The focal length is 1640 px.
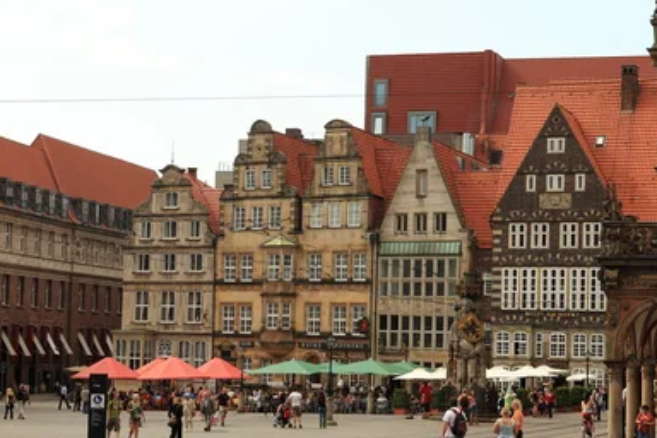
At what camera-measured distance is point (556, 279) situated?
7928 cm

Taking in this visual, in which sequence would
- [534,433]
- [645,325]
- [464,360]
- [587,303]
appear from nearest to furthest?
[645,325]
[534,433]
[464,360]
[587,303]

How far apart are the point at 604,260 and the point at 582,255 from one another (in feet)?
137

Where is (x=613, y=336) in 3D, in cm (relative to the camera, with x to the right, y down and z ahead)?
(655, 269, 3767)

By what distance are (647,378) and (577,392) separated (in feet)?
104

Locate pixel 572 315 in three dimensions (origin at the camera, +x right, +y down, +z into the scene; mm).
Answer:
(11715, 4644, 78801)

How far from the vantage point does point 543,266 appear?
79670 mm

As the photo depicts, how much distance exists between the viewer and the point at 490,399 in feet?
208

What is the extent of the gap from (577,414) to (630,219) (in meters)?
35.1

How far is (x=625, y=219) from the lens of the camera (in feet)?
127

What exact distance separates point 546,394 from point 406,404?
5.99 meters

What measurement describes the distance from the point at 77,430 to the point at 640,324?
19537mm

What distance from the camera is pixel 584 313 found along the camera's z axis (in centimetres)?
7855

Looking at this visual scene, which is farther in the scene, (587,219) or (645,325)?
(587,219)

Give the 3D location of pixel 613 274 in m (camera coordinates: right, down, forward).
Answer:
(6.53, 1.27, 37.60)

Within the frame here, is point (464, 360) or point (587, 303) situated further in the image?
point (587, 303)

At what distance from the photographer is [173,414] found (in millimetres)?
40124

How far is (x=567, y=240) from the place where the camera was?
79242 millimetres

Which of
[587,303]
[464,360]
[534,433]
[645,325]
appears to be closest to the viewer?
[645,325]

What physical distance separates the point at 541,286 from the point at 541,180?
516cm

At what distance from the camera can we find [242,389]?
74300mm

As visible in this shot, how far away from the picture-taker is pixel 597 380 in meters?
79.4

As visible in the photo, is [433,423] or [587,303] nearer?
[433,423]
